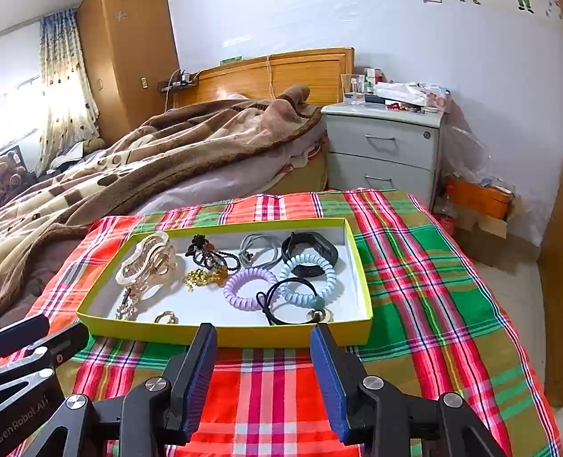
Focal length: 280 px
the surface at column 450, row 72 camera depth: 90.0 cm
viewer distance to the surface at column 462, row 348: 18.2 cm
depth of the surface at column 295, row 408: 16.2 cm
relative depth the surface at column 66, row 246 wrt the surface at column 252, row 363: 26.0 cm
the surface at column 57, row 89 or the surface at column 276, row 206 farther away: the surface at column 57, row 89
